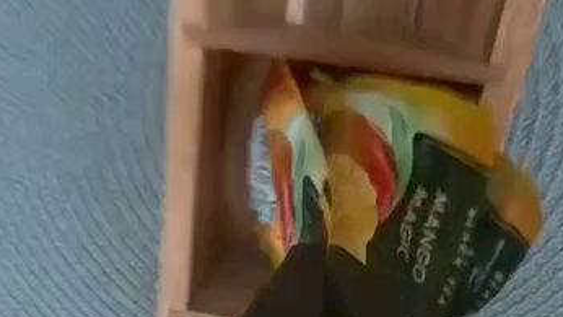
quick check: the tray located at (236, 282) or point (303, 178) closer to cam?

Point (303, 178)

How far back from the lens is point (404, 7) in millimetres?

159 mm

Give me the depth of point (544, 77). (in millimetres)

165 mm

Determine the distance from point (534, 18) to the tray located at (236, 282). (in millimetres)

105 mm

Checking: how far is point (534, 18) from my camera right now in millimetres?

116 mm

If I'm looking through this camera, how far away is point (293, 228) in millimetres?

121 mm

